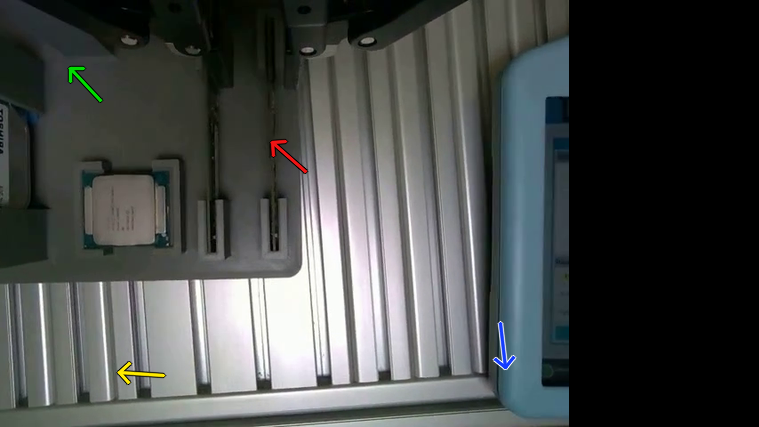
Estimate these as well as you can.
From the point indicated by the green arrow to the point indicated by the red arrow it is 13.8 cm.
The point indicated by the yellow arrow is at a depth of 23.1 cm.
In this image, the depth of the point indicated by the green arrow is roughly 22.2 cm.
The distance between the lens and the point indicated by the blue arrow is 20.3 cm.
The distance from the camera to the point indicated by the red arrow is 21.8 cm.
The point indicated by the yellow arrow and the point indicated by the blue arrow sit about 24.3 cm from each other.
